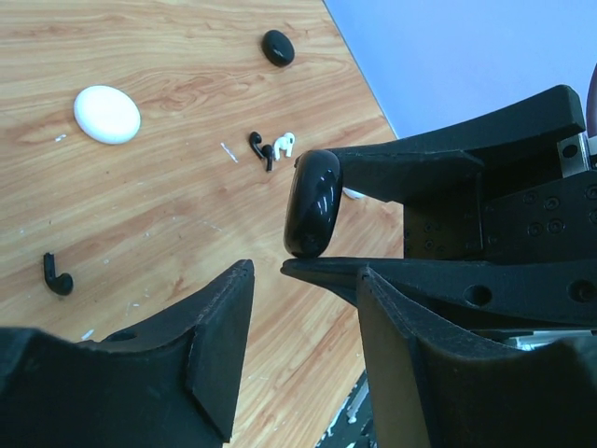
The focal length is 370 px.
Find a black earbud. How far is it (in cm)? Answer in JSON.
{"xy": [61, 284], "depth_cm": 24.4}
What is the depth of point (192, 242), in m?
0.330
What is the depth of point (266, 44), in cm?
47.6
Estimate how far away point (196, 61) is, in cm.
40.0
